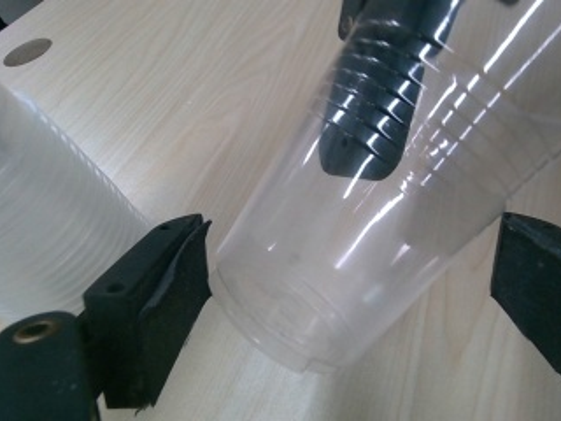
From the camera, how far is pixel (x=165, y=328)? 7.8 centimeters.
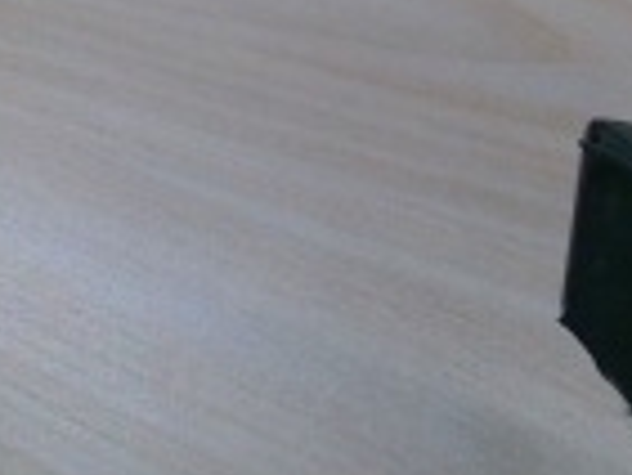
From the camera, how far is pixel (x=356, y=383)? 14.3 centimeters.
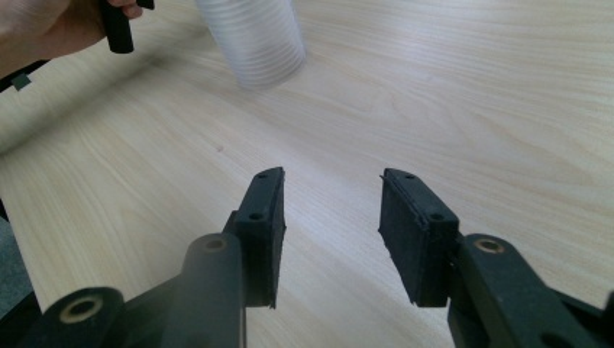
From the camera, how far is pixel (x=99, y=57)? 41.2 centimeters.
